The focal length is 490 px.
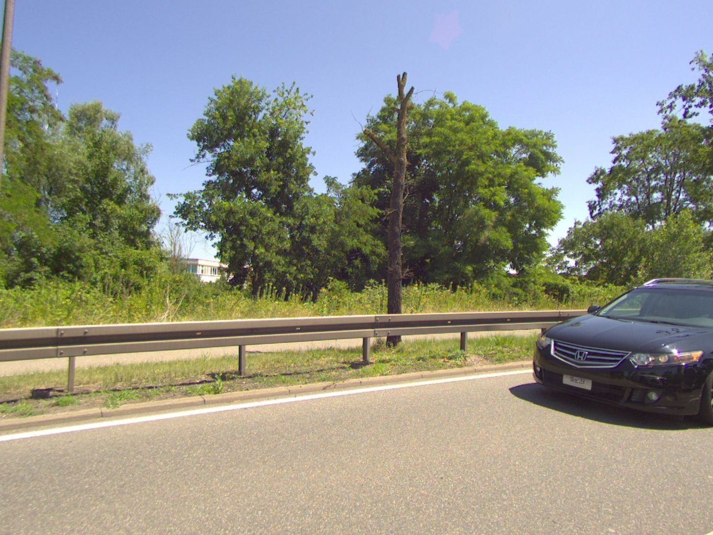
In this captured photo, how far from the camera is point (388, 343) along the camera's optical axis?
27.3 ft

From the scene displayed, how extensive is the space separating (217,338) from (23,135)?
19.6 metres

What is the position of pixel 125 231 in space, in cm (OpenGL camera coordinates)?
(-1074, 162, -2206)

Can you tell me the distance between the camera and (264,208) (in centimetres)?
1912

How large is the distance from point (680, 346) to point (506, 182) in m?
20.7

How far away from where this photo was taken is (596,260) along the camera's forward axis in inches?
1285

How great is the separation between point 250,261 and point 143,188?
11.0 m

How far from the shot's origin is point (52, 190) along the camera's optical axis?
2280 centimetres

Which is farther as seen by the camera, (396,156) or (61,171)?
(61,171)

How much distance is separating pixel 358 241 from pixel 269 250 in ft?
18.5

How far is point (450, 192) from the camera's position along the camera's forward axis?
25423 millimetres

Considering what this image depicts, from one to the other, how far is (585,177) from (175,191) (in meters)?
35.9

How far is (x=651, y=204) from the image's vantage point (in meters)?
38.5

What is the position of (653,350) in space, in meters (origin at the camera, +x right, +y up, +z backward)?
(3.28, -0.89, -5.82)

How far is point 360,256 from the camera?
2775cm

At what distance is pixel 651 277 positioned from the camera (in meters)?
25.7

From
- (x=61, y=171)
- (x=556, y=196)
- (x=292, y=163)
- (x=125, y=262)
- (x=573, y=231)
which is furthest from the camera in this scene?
(x=573, y=231)

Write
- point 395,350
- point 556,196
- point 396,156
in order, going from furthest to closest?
point 556,196, point 396,156, point 395,350

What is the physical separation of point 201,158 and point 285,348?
53.9 feet

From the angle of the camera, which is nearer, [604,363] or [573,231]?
[604,363]

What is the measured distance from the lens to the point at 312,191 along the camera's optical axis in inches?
909

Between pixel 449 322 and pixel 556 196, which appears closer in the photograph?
pixel 449 322

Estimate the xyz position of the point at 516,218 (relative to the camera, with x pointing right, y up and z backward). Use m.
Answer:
(8.18, 2.42, -26.33)
